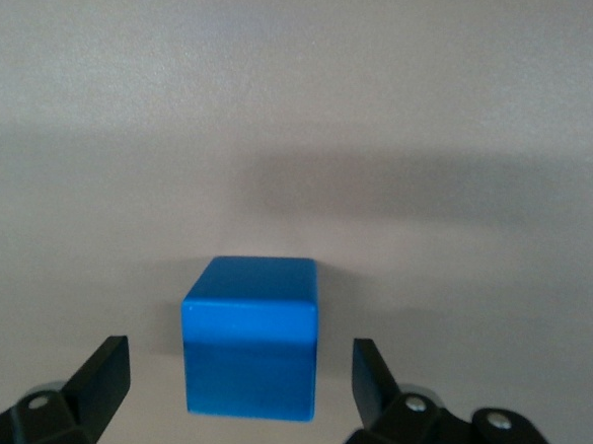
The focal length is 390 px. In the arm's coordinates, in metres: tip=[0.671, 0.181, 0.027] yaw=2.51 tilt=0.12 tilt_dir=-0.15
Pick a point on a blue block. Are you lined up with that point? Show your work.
Blue block: at (251, 336)
Going straight down, the gripper lands at: (245, 349)
Offset right in the image ≈ 0.006 m
Offset up in the image ≈ 0.018 m
Image right, in the arm's axes = (cos(yaw), sin(yaw)) = (cos(2.51), sin(2.51)) = (-0.807, 0.590)
Image up, in the arm's axes = (-sin(yaw), cos(yaw)) = (-0.590, -0.807)
Move = offset right * image right + offset up * image up = 0.006 * (-0.807, 0.590) + 0.018 * (-0.590, -0.807) = (-0.015, -0.011) m
Target = tip + move = (0.671, 0.181) + (-0.015, -0.011) = (0.656, 0.170) m
Length of the move = sqrt((-0.015)^2 + (-0.011)^2) = 0.019 m
Lined up (within 0.02 m)? 0.019 < 0.02, so yes
